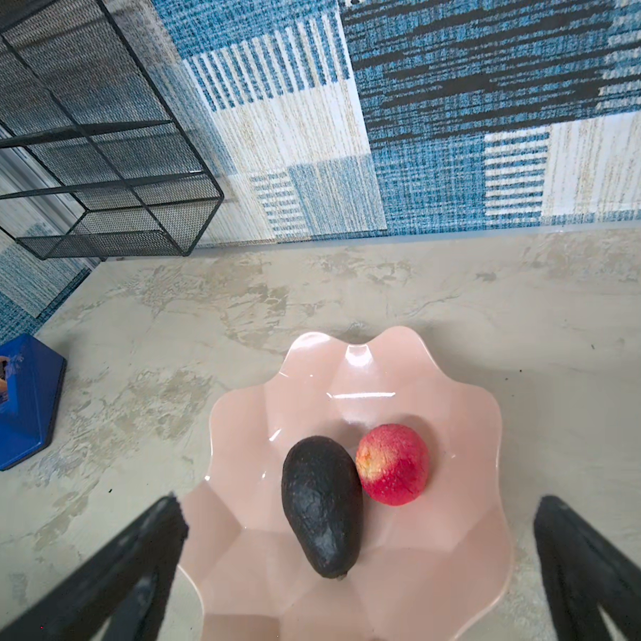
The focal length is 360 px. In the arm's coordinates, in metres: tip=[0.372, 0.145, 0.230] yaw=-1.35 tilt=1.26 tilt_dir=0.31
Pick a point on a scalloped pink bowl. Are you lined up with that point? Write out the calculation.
Scalloped pink bowl: at (351, 360)
Going straight down, the gripper lands at: (438, 623)
Gap right in the image ≈ -0.058 m
Gap up in the image ≈ 0.193 m
Image right, in the arm's axes = (cos(yaw), sin(yaw)) = (cos(-1.35), sin(-1.35)) = (0.219, -0.976)
Image up, in the arm's axes = (-sin(yaw), cos(yaw)) = (0.976, 0.219)
Move = gap right × image right + gap up × image up = -0.058 × (0.219, -0.976) + 0.193 × (0.976, 0.219) = (0.176, 0.099) m
Target = tip + move = (0.372, 0.145) + (0.176, 0.099) = (0.548, 0.244) m
Length of the move = √(0.176² + 0.099²) = 0.202 m
Lined up (within 0.02 m)? 0.202 ≥ 0.02, so no
